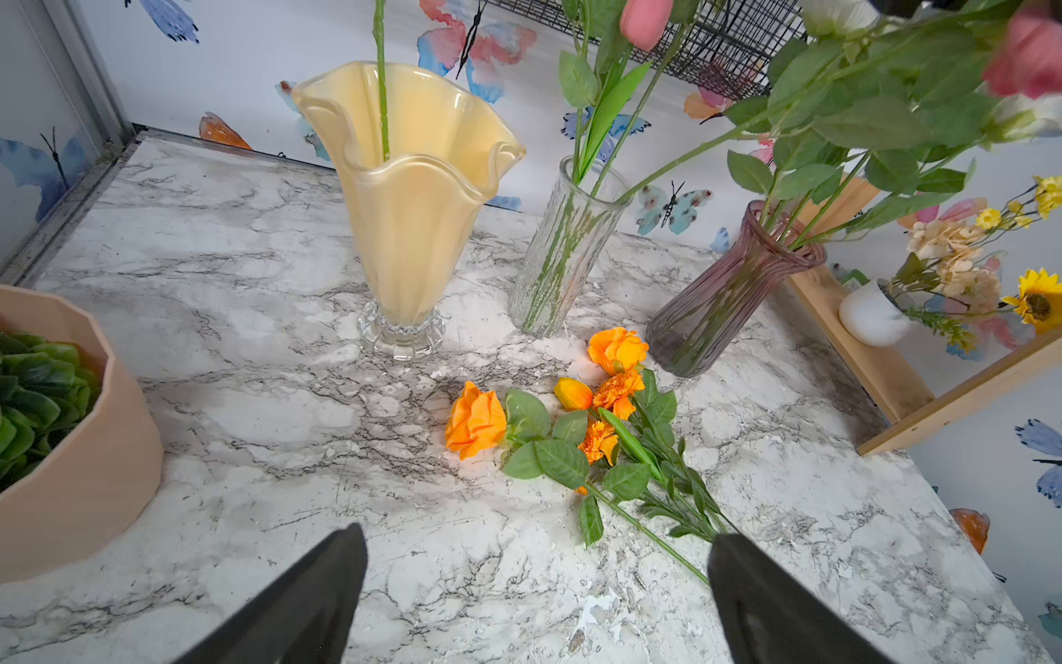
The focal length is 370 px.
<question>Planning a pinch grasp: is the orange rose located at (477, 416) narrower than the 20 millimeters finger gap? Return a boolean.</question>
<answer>false</answer>
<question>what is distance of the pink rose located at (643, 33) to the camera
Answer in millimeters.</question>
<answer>about 295 millimeters</answer>
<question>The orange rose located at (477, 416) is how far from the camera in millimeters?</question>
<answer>about 338 millimeters</answer>
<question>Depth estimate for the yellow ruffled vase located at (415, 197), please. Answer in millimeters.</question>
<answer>about 238 millimeters</answer>
